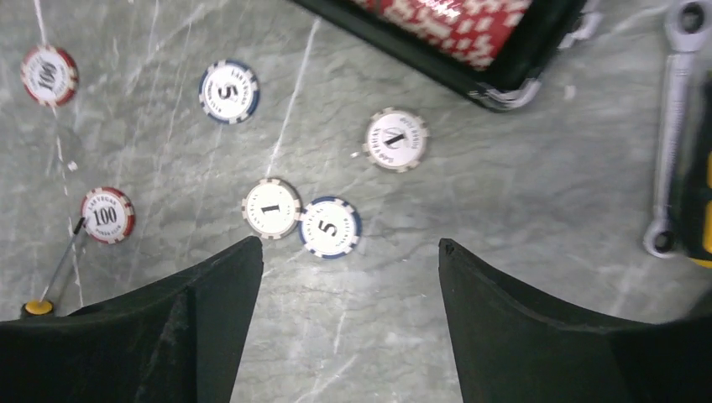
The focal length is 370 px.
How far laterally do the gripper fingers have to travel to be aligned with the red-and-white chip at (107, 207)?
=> left 17 cm
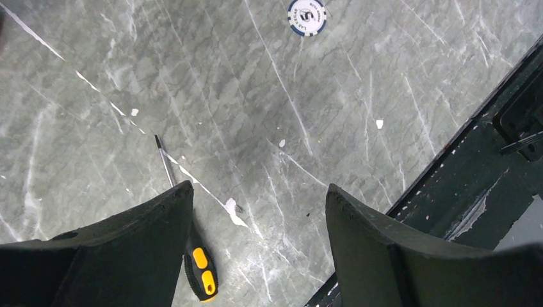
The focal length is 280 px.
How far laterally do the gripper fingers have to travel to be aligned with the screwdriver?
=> left 6 cm
